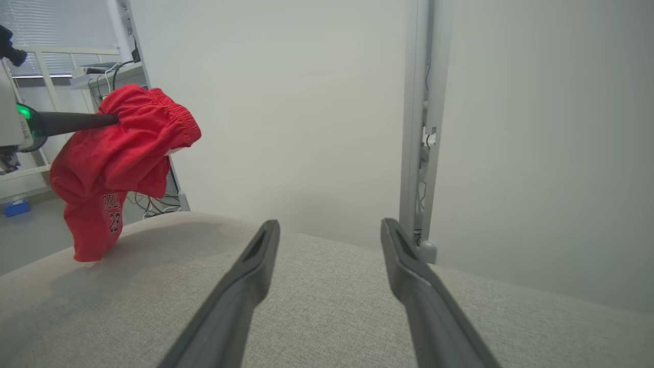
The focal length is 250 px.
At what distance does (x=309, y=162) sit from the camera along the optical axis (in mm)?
669

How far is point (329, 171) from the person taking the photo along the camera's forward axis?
25.50 inches

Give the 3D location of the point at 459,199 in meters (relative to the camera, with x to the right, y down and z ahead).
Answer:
(0.270, -0.011, 0.513)

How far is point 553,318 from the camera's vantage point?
225mm

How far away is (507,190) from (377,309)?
38.3 cm

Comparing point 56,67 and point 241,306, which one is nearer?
point 241,306

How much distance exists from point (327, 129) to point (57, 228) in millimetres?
1736

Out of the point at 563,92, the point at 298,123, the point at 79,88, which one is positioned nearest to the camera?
the point at 563,92

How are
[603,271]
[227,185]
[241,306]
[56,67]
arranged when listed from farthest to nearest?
[56,67] → [227,185] → [603,271] → [241,306]

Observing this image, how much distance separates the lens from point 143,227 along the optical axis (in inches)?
18.73

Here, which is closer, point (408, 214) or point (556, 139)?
point (556, 139)

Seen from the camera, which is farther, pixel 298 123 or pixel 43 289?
pixel 298 123

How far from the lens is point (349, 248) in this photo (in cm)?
36.9

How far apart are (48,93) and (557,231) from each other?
9.658 feet

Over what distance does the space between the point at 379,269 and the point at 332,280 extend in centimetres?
6.3

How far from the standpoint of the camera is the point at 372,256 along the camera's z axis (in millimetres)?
346

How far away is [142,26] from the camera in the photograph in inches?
33.23

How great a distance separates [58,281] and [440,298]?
1.528ft

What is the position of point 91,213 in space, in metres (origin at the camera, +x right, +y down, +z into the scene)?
(-0.306, 0.011, 0.319)

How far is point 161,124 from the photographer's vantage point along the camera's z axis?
0.318 m

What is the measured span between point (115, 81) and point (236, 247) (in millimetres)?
1218

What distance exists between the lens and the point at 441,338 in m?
0.061

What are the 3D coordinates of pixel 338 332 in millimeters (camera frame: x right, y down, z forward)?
(10, 110, 217)
